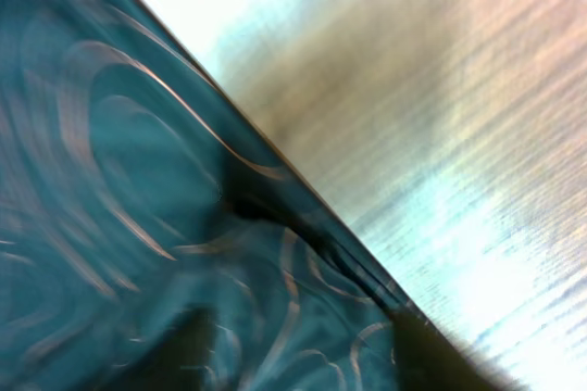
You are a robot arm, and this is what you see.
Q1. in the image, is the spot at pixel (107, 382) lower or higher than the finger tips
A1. In the image, the spot at pixel (107, 382) appears lower than the finger tips.

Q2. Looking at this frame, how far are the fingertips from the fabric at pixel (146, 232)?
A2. 9.8 centimeters, roughly.

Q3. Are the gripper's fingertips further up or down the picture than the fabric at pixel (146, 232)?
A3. In the picture, the gripper's fingertips appear further down.

